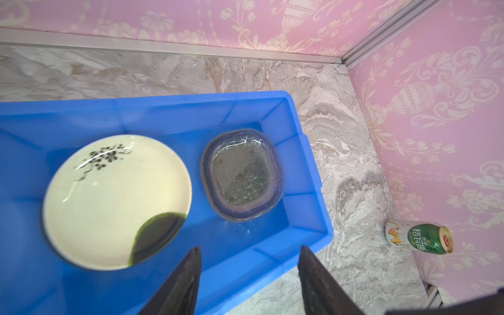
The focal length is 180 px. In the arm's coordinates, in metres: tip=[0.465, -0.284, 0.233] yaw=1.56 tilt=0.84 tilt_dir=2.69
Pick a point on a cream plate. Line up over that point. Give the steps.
Cream plate: pixel (109, 196)
Spot straight below the gripper: (189, 224)
Gap right in the picture ~ -0.103 m
Gap up in the picture ~ 0.038 m
Picture right, in the arm's axes = (cos(yaw), sin(yaw)) = (cos(1.56), sin(1.56)) = (0.011, 1.000)
Picture up, in the arm's axes = (-sin(yaw), cos(yaw)) = (-1.000, 0.011)
Move = gap right * picture right + gap up * picture up = -0.103 * (0.011, 1.000) + 0.038 * (-1.000, 0.011) = (-0.039, -0.103) m
Target = tip + move = (0.465, -0.284) + (-0.039, -0.103) = (0.426, -0.387) m
Distance to move = sqrt((-0.039)**2 + (-0.103)**2) = 0.110 m
Lined up to begin with (within 0.02 m)? 0.110 >= 0.02, so no
